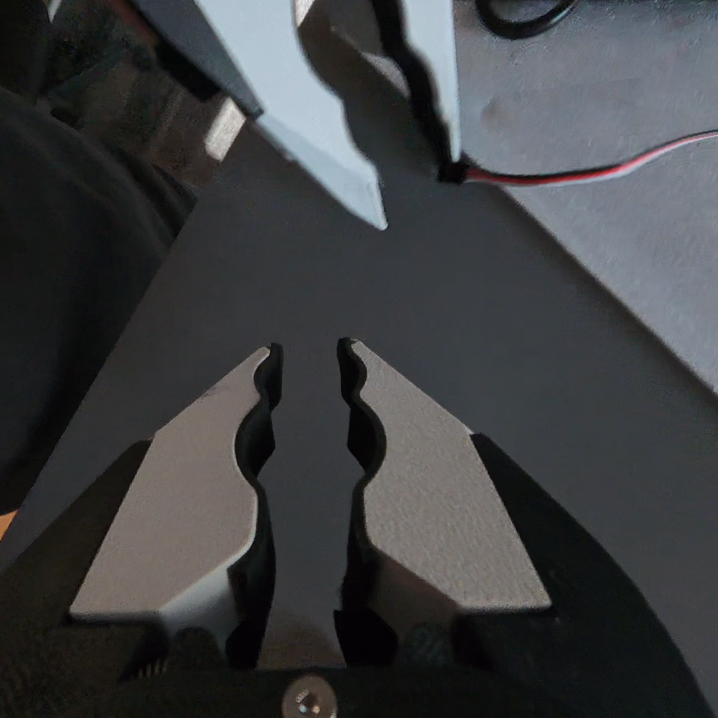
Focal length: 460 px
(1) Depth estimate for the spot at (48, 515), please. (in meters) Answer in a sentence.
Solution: Looking through the camera, the spot at (48, 515) is about 0.249 m away.
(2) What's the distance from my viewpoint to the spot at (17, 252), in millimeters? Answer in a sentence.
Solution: The estimated depth of the spot at (17, 252) from the camera is 235 mm.
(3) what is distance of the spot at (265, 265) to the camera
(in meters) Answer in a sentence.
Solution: In this image, the depth of the spot at (265, 265) is roughly 0.218 m.
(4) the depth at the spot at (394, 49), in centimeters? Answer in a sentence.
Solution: The z-distance from the camera to the spot at (394, 49) is 16.3 cm.
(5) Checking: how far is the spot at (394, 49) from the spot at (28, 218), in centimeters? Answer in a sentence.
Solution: The spot at (28, 218) lies at a distance from the spot at (394, 49) of about 20.9 cm.
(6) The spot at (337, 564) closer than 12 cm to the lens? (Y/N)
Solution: N
